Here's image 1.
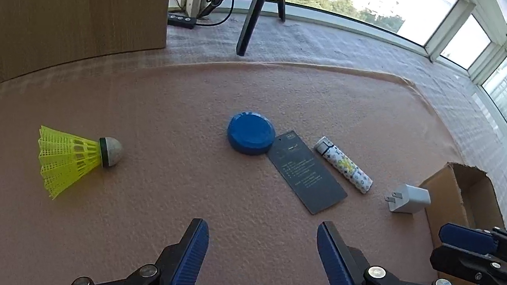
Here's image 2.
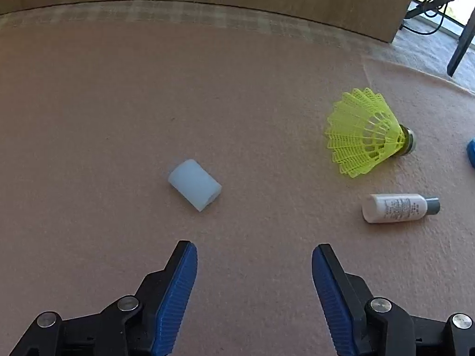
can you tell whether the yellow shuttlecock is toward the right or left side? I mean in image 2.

right

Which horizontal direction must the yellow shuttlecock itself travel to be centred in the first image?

right

